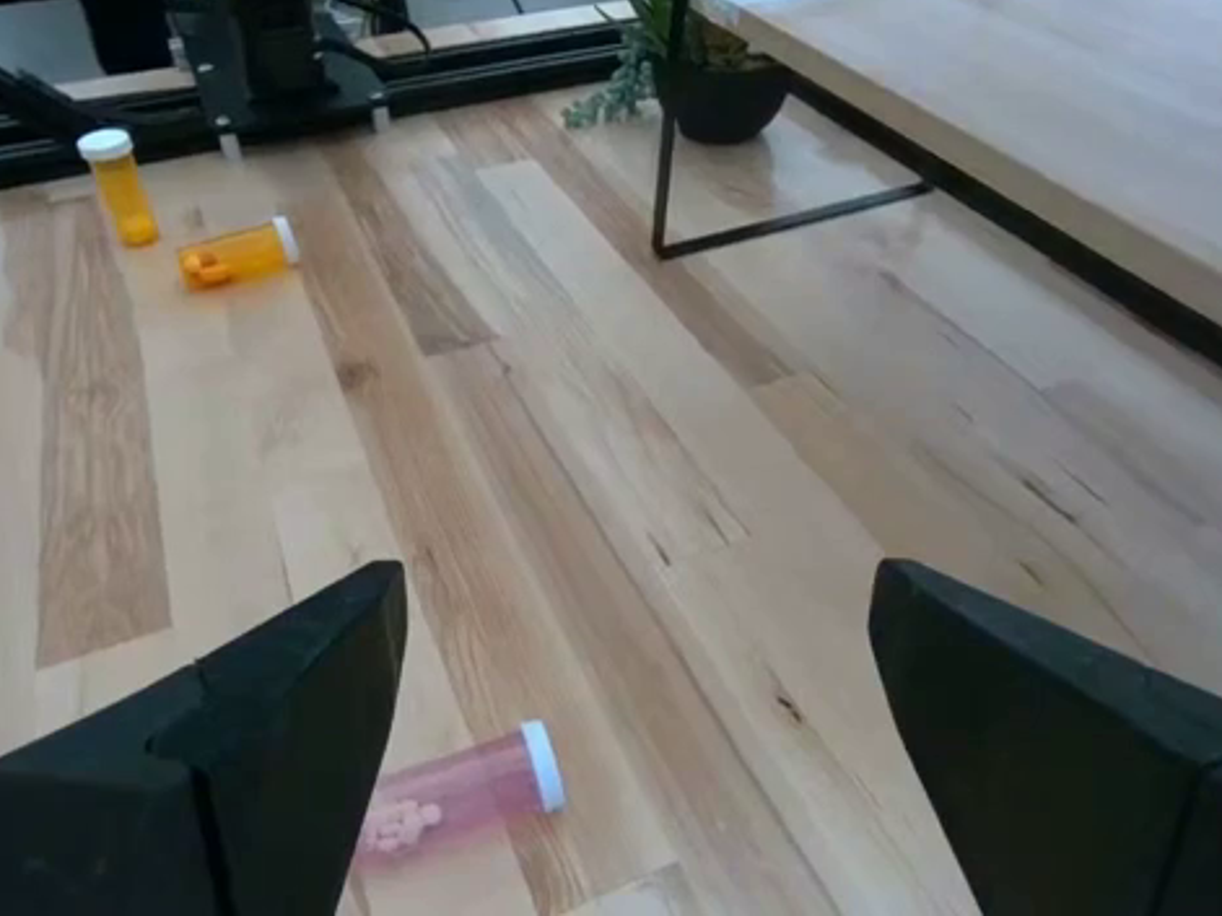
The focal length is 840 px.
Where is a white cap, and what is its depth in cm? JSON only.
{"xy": [543, 761], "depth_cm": 24.6}
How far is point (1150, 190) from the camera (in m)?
0.236
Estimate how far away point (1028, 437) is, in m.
0.376
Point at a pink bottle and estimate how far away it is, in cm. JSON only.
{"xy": [486, 784], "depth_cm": 25.3}
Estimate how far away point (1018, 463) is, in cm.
36.4
